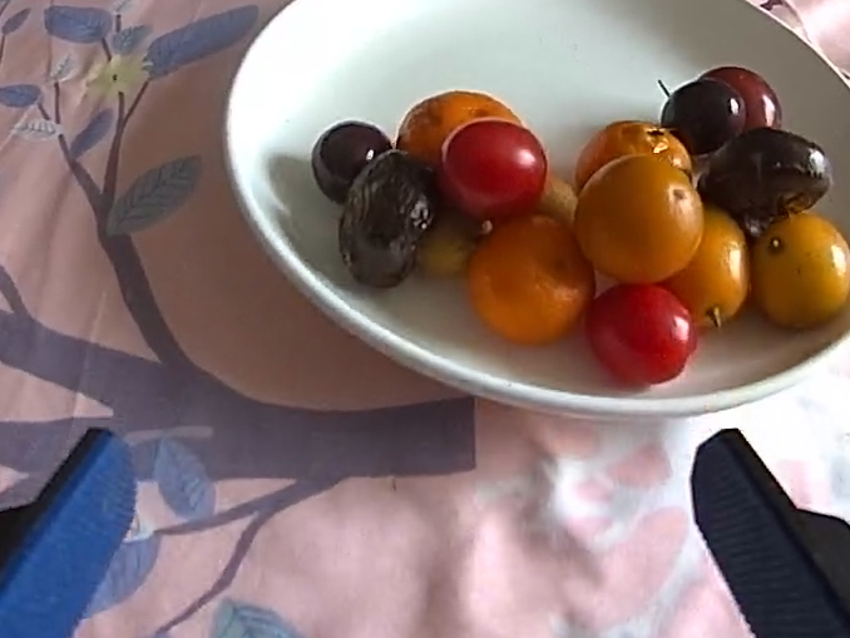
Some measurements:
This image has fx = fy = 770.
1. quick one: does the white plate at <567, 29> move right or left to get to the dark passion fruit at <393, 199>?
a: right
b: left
b: left
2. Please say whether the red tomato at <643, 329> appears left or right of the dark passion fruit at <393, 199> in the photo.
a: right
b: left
a: right
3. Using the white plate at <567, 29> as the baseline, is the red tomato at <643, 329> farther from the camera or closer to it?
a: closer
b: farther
a: closer
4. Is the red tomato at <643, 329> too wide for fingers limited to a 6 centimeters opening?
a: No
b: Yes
a: No
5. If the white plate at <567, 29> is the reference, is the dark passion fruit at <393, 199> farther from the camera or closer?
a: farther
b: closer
b: closer
